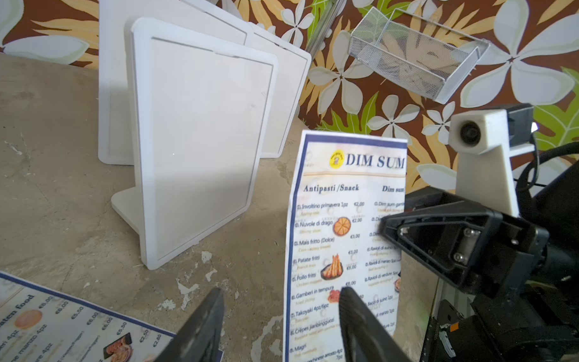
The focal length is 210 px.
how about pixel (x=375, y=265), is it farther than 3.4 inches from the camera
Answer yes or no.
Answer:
Yes.
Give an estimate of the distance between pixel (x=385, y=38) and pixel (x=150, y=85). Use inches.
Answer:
27.8
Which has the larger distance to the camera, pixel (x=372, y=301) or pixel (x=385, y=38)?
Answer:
pixel (x=385, y=38)
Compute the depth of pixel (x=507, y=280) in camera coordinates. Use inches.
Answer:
6.4
